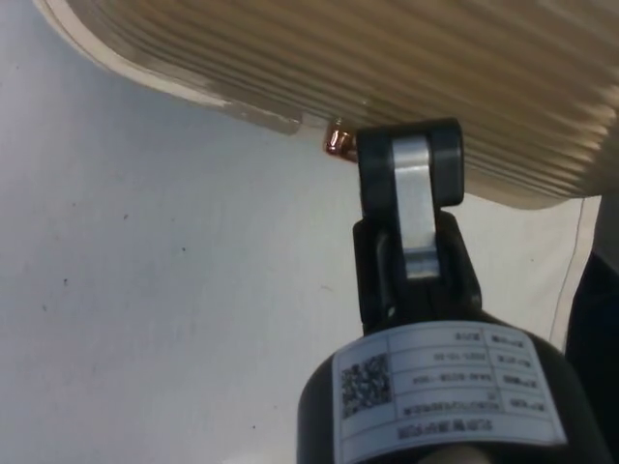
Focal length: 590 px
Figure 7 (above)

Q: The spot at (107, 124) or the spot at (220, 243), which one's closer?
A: spot at (107, 124)
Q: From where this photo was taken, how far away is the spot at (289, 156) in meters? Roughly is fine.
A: 0.49
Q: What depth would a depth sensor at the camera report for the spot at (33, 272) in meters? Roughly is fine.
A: 0.49
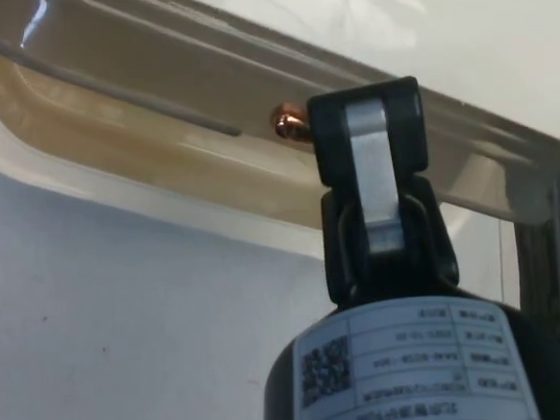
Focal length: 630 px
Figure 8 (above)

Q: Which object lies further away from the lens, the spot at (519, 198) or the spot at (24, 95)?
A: spot at (24, 95)
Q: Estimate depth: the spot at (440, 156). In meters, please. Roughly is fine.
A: 0.30
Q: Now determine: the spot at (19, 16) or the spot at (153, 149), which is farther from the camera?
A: spot at (153, 149)
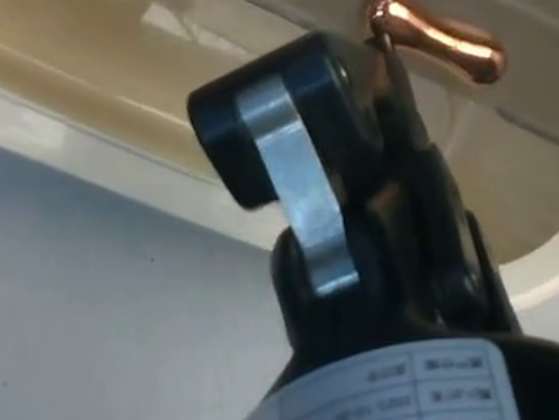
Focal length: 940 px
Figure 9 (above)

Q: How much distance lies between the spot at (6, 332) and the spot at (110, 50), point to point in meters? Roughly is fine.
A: 0.16
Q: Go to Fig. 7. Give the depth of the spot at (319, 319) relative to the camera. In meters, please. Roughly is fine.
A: 0.59
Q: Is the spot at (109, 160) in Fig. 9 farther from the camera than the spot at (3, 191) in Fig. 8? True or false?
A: false
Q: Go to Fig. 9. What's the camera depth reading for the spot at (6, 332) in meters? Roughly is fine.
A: 0.51
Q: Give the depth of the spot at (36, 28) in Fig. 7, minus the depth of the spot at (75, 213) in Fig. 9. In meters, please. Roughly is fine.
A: -0.11
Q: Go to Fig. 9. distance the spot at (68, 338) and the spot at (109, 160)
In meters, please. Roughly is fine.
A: 0.19
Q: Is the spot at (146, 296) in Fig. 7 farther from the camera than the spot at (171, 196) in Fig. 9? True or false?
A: true
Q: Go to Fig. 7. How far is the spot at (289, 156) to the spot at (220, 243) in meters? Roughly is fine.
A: 0.10
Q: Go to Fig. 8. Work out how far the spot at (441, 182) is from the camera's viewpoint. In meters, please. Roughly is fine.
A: 0.31
